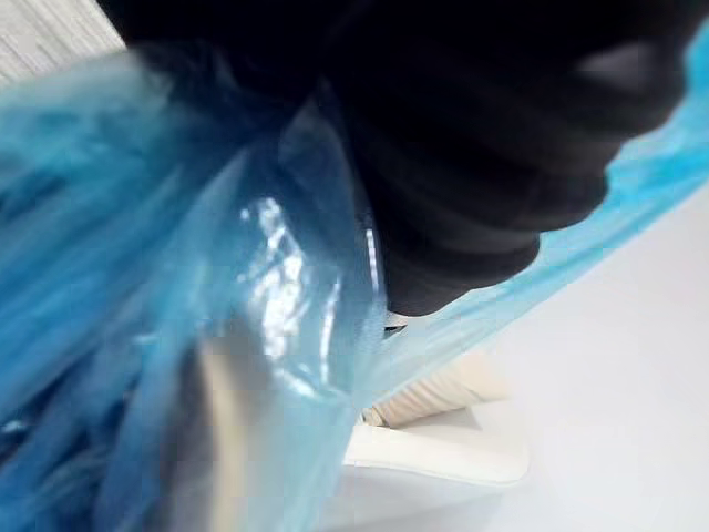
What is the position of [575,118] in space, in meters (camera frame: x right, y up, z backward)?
(0.040, 0.030, -0.063)

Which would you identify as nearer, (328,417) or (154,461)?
(154,461)

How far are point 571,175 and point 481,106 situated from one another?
0.026 m

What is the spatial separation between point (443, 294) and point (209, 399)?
0.058 m

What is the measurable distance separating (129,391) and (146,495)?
0.089ft

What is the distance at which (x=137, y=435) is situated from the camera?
63mm

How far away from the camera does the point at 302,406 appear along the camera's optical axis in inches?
2.95

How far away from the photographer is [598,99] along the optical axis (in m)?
0.061

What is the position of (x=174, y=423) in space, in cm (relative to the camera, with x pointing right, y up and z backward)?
(-3.5, -2.8, -6.3)

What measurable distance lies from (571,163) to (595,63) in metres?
0.018

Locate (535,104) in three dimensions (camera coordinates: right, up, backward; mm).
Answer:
(32, 31, -62)

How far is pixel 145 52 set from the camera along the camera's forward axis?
0.079 m

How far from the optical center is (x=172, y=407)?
0.205 ft

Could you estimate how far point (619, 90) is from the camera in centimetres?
6.1

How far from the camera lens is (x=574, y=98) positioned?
0.200 ft

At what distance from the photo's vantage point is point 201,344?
6.7 cm

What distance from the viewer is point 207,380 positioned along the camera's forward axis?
6.5 centimetres
